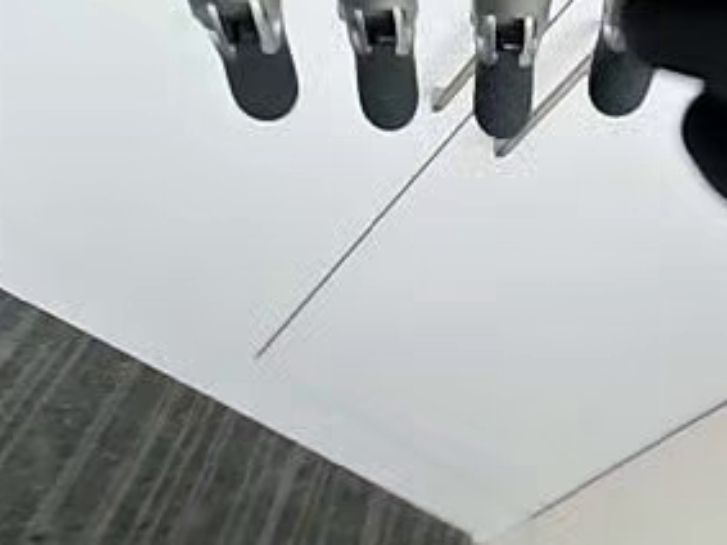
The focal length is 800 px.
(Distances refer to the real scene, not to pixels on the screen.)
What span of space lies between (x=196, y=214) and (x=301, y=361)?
198 millimetres

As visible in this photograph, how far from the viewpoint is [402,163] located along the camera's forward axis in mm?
672

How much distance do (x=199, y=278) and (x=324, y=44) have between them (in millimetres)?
301

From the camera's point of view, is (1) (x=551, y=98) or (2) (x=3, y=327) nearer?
(1) (x=551, y=98)

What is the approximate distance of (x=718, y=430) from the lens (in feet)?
2.349

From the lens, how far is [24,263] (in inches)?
34.03

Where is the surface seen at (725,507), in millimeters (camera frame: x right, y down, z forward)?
(310, 205, 660)

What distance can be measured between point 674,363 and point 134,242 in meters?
0.529

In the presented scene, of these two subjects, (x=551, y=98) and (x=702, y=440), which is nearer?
(x=551, y=98)

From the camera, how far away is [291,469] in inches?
35.22

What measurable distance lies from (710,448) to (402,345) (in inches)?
12.40

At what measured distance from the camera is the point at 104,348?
0.874 metres

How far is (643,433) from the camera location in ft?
2.671

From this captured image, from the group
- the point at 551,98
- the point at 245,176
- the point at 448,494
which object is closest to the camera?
the point at 551,98

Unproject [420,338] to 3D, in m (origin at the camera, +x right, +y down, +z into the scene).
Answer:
(0.056, 0.066, 0.804)

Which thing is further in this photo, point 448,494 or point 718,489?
point 448,494

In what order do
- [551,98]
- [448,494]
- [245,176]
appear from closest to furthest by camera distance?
[551,98] → [245,176] → [448,494]

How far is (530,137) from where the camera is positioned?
62.2 centimetres

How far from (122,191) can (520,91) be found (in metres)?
0.652

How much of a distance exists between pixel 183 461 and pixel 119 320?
0.162 metres

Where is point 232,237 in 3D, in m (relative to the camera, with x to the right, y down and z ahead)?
(-0.119, -0.033, 0.777)

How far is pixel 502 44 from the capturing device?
0.502 feet

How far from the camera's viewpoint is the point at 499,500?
94.4 cm
